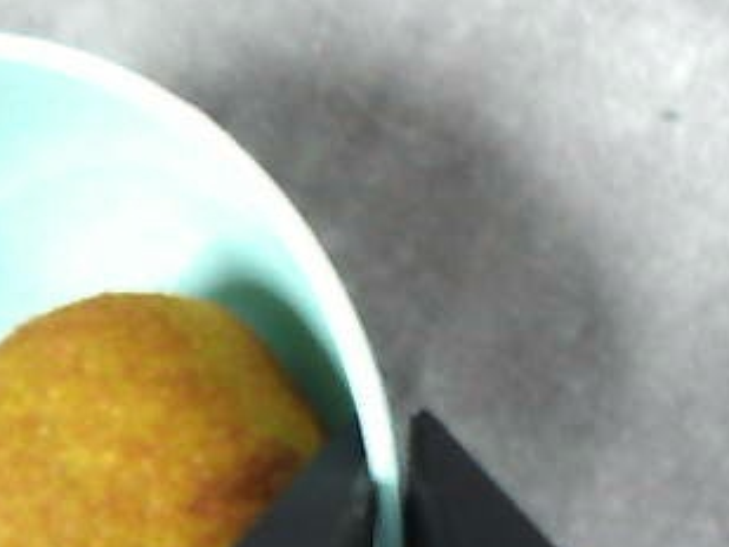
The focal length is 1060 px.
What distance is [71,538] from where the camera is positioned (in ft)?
0.396

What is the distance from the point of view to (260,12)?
0.183m

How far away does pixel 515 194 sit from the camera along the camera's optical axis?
0.543 ft

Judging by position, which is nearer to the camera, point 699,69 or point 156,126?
point 156,126

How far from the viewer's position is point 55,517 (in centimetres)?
12.1

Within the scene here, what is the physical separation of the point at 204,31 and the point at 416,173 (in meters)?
0.048

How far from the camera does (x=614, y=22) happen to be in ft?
0.540

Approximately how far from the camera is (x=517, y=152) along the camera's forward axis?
0.545 feet

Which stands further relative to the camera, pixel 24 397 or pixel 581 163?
pixel 581 163

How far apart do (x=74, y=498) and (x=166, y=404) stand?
0.046 feet

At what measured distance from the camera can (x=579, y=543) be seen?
156mm

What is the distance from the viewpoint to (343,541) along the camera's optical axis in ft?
0.310

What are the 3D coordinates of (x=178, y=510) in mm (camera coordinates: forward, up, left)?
(122, -26, 21)

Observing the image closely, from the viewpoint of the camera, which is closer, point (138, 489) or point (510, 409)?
point (138, 489)

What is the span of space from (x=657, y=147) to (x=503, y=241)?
2.7 centimetres

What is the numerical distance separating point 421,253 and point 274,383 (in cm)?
4.2

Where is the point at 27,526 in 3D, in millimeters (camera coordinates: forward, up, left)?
(121, -28, 37)
